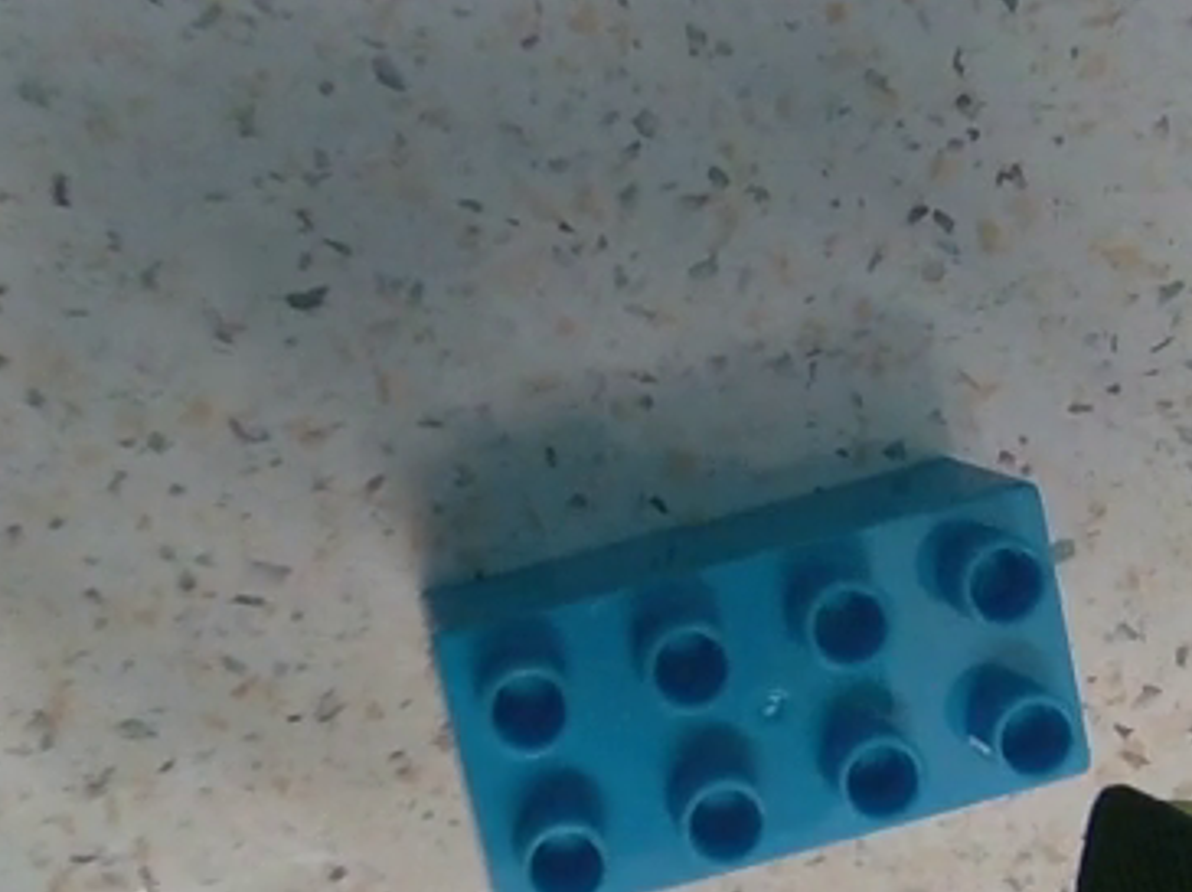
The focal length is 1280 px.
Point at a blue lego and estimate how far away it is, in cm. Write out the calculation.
Location: (798, 674)
Endpoints: (463, 761), (1061, 607)
Size in the image = √((1061 - 463)² + (761 - 607)²) = 618 px
Actual size ≈ 6.2 cm
Depth = focal length · actual size / size in the image = 1280 · 6.2 / 618 = 12.8 cm
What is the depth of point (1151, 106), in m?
0.144
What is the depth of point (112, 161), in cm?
13.6
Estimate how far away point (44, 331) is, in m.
0.137
